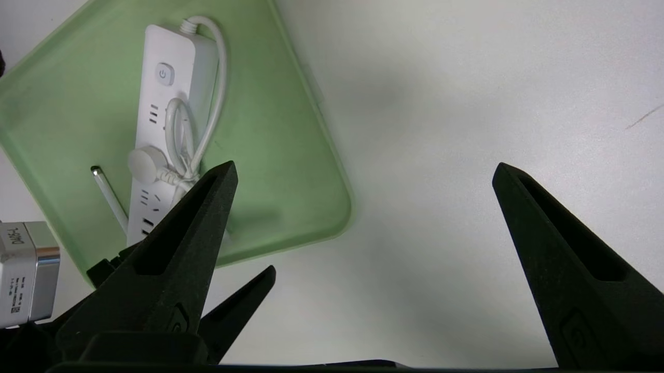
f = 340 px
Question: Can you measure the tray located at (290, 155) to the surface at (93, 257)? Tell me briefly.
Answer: About 318 millimetres.

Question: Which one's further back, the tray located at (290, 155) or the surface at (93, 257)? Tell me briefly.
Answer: It would be the surface at (93, 257).

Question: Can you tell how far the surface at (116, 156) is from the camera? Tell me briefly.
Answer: I'd estimate 354 millimetres.

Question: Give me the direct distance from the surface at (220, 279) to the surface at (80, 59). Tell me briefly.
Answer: 263 millimetres or so.

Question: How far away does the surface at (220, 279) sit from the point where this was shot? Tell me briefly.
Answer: The camera is 365 millimetres from the surface at (220, 279).

